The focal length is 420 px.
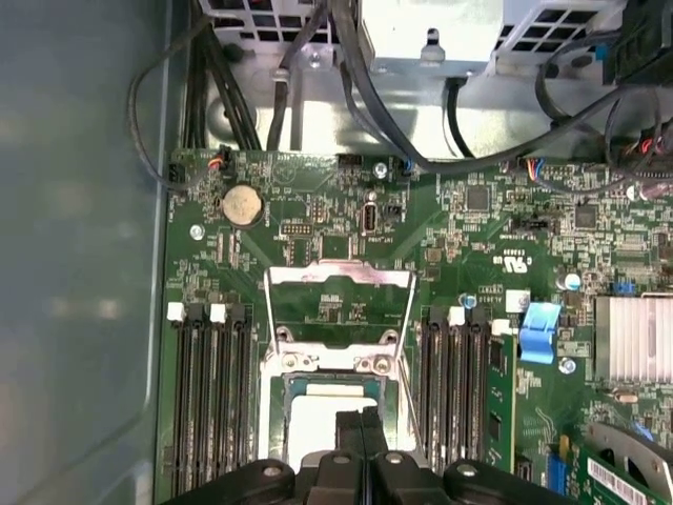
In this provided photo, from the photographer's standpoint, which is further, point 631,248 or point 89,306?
point 631,248

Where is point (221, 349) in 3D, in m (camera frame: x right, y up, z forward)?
(-0.057, -0.047, 0.211)

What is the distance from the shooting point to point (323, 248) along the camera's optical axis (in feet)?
0.714

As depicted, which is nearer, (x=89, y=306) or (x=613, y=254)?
(x=89, y=306)

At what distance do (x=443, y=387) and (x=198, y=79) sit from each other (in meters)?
0.215

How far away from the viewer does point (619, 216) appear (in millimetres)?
220

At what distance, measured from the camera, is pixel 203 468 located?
0.210 meters

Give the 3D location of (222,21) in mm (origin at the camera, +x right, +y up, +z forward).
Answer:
(-57, 119, 210)

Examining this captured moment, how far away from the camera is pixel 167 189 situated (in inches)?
8.58

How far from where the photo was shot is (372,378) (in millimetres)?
210

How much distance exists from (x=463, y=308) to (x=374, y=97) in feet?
0.344

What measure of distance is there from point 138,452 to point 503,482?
17.3cm

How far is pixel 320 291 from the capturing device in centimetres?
21.6

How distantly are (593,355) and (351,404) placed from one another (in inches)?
5.09

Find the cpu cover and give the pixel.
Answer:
(337, 275)

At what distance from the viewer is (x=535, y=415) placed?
214 mm

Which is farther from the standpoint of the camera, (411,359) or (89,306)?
(411,359)

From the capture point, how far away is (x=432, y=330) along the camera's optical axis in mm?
205
